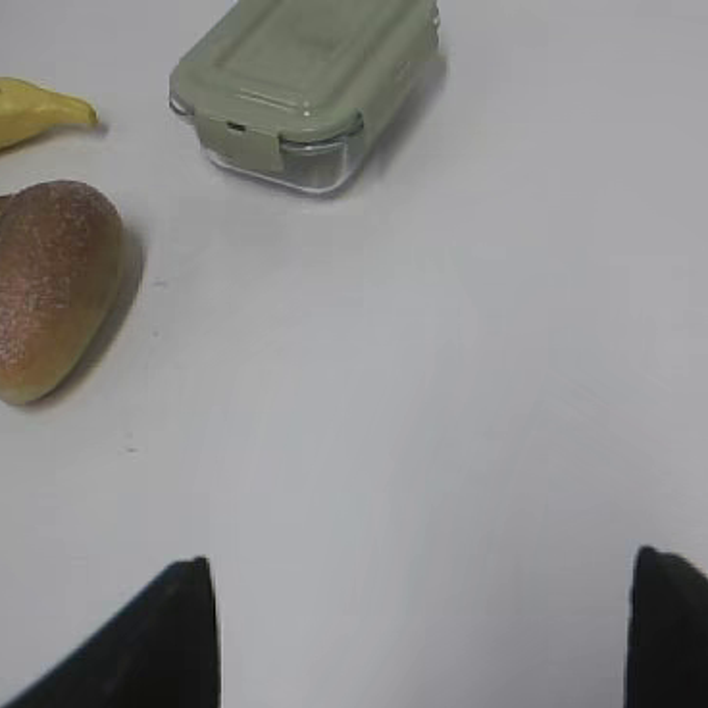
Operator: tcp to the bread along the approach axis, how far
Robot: Close to 11.0 inches.
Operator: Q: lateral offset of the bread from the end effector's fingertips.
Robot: Probably 6.0 inches to the left.
